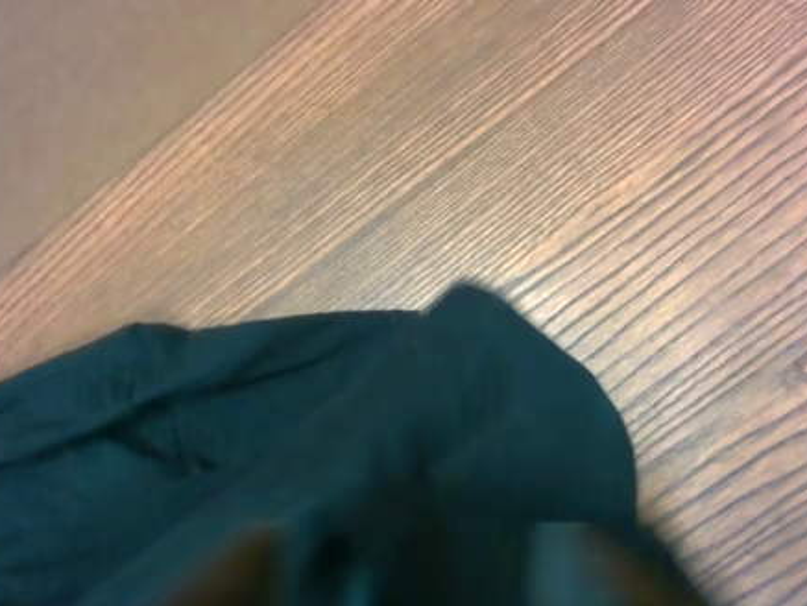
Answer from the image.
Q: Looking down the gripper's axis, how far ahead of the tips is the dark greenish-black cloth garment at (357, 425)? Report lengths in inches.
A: Approximately 7.7 in.
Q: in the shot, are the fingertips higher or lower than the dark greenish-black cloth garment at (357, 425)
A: Lower.
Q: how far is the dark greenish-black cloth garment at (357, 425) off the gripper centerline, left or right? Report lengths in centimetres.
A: 3.0 cm to the left.
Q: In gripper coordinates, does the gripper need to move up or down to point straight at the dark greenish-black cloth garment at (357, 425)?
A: Down.
